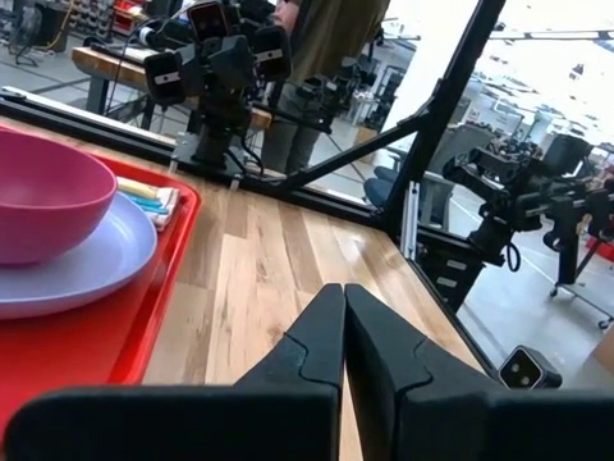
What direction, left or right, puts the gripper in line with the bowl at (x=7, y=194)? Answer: left
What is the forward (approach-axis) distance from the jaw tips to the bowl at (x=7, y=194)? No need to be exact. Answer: around 26 centimeters
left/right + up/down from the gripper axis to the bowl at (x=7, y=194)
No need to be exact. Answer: left 28 centimeters, then down 4 centimeters
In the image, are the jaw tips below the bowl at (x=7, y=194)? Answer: yes
